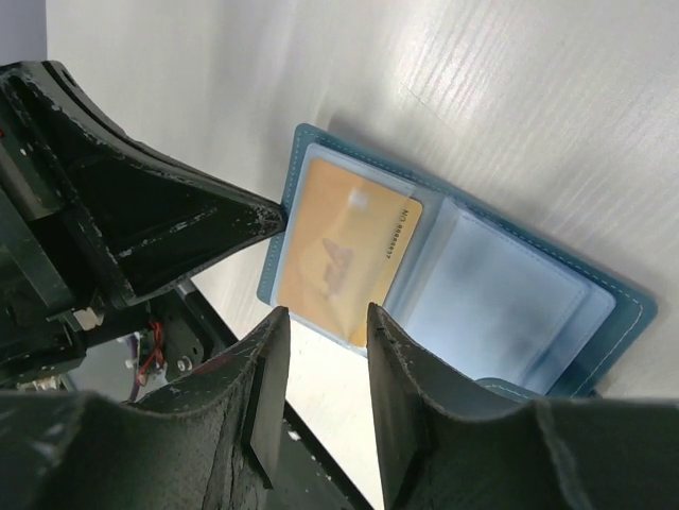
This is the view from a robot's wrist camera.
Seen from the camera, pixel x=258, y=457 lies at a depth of 0.081 m.
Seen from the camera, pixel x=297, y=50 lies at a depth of 0.210 m.
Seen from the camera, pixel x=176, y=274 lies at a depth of 0.195 m.
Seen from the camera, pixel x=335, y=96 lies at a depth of 0.201 m.
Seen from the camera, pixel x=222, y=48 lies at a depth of 0.247 m.
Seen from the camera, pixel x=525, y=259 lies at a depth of 0.159 m.
